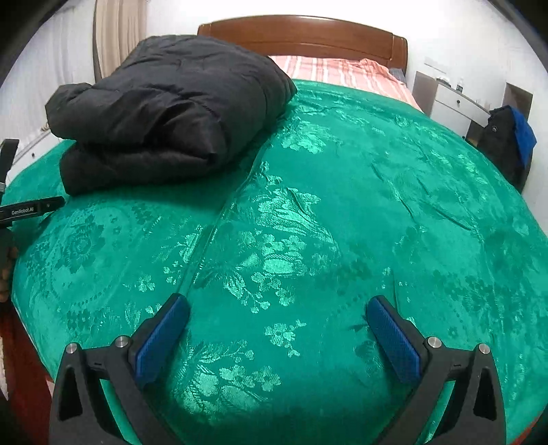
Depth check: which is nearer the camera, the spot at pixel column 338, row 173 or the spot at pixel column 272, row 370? The spot at pixel column 272, row 370
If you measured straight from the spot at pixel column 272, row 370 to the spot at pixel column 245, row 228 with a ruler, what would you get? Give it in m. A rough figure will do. About 0.09m
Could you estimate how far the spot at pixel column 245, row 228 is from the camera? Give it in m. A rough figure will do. About 0.14m
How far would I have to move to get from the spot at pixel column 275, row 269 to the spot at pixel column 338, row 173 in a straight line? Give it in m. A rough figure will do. About 0.13m
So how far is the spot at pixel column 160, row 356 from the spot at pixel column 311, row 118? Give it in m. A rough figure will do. About 0.39m
